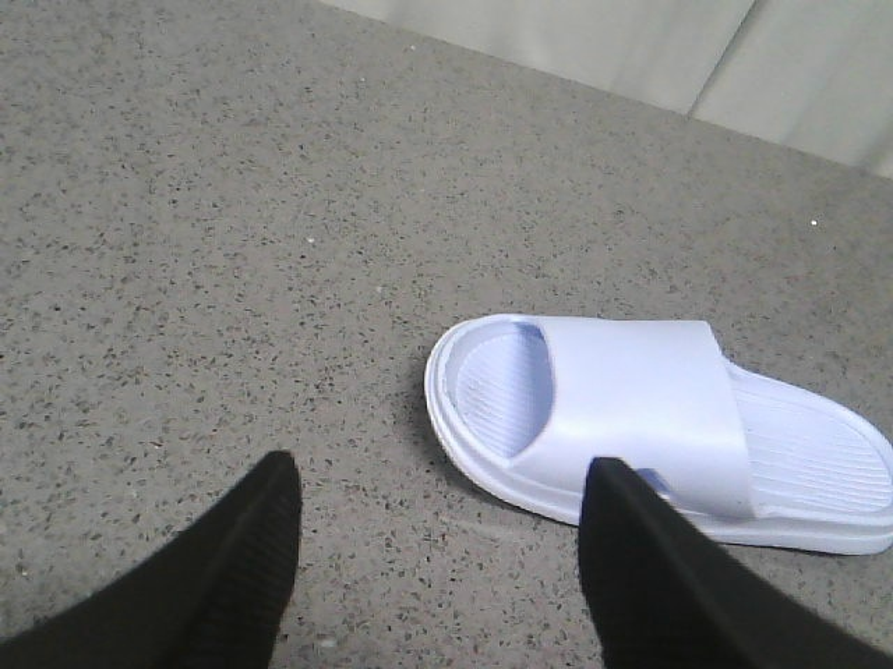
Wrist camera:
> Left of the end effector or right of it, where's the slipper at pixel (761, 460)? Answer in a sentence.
With the gripper as reference, the slipper at pixel (761, 460) sits to the right.
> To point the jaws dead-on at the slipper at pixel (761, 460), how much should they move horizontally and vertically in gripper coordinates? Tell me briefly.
Shift 145 millimetres right and 104 millimetres down.
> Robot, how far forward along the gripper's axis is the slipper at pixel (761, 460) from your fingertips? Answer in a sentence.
Along where the gripper points, the separation between its tips and the slipper at pixel (761, 460) is 171 millimetres.
